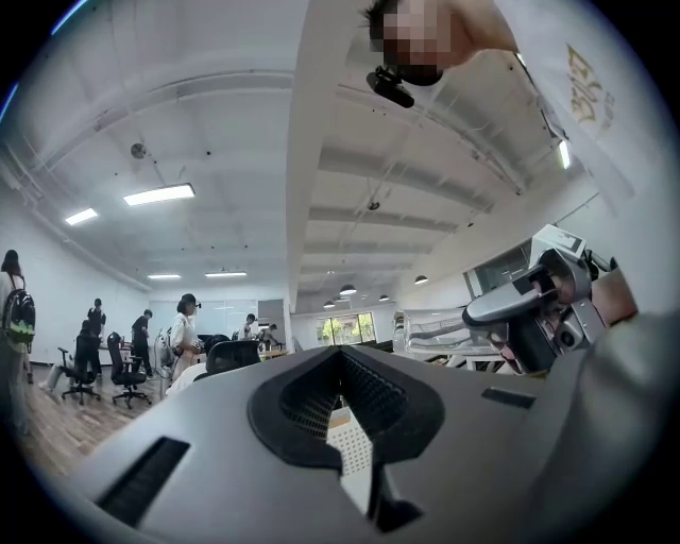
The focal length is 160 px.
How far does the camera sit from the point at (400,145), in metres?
about 2.175 m
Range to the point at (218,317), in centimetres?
about 427.8 cm
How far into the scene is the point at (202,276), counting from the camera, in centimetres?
about 447.8 cm
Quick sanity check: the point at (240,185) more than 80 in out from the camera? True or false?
true
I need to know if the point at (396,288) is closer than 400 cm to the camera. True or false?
false
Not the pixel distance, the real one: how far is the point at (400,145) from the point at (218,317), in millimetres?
about 6356 mm
